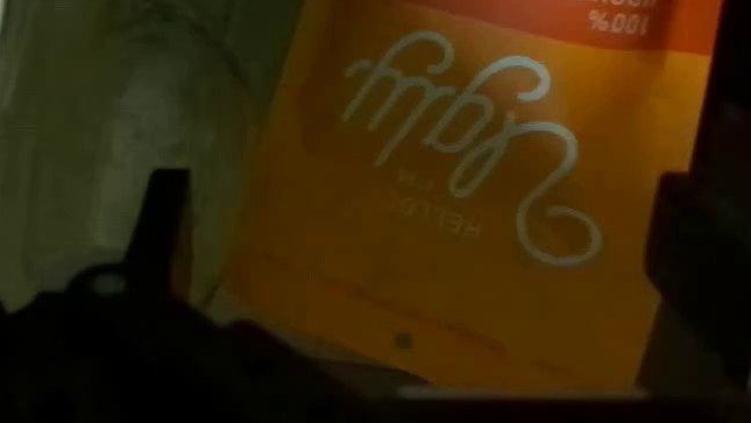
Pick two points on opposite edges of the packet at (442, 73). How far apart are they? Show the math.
Actual size ≈ 12.5 cm
Opposite edges: (294, 38), (697, 134)
Size in the image = √((697 − 294)² + (134 − 38)²) = 414 px
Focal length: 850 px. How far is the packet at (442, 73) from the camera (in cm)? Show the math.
Depth = focal length × actual size ÷ size in the image = 850 × 12.5 ÷ 414 = 25.7 cm
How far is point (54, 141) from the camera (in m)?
0.273
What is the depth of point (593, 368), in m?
0.255
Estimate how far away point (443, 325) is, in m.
0.272
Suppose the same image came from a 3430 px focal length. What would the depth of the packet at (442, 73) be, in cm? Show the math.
Depth = focal length × actual size ÷ size in the image = 3430 × 12.5 ÷ 414 = 103.6 cm
